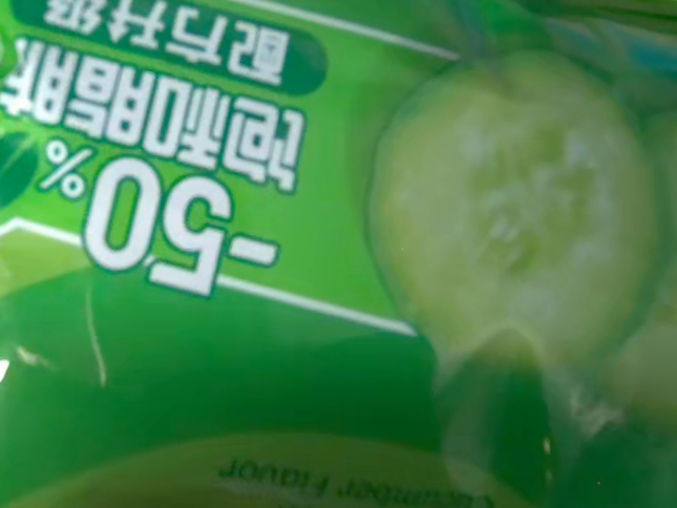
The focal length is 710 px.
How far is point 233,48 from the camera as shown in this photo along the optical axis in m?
0.09

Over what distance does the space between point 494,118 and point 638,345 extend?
0.03 meters

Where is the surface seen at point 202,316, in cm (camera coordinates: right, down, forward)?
(-1.7, 0.7, 8.7)

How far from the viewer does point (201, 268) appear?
87 millimetres

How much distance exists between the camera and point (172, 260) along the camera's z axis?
86 millimetres

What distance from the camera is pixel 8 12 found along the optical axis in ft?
0.27

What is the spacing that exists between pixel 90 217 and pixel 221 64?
0.03 metres

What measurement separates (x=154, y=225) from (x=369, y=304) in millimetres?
28

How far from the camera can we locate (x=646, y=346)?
0.11 metres

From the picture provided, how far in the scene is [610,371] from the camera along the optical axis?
0.342ft

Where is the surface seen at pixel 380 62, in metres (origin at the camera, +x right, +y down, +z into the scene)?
(0.005, -0.024, 0.095)

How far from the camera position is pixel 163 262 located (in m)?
0.09

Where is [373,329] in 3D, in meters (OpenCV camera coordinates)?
(0.003, 0.008, 0.092)

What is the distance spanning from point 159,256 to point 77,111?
0.066ft

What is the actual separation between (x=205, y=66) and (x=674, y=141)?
67mm

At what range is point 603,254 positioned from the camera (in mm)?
103

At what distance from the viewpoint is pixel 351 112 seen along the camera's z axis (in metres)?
0.09

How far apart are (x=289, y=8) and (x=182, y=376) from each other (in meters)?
0.05
